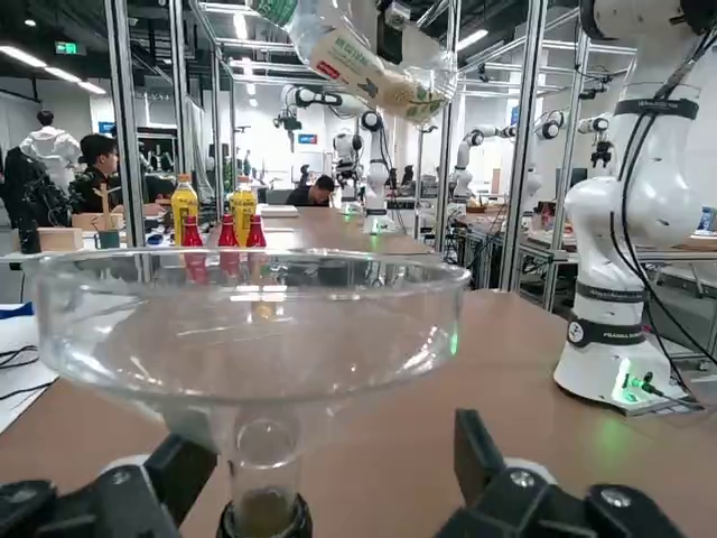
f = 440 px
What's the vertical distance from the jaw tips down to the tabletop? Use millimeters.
309 millimetres
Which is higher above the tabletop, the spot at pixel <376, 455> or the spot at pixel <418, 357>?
the spot at pixel <418, 357>
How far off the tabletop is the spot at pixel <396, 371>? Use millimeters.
350 millimetres
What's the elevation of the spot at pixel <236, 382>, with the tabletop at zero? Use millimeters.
352 millimetres
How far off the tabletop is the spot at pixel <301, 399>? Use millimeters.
347 millimetres
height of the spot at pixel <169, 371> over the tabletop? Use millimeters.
355 millimetres
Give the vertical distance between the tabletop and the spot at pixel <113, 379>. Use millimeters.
353 millimetres
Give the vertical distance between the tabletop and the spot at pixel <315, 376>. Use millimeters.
352 millimetres
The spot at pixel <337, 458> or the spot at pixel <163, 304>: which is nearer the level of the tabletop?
the spot at pixel <337, 458>
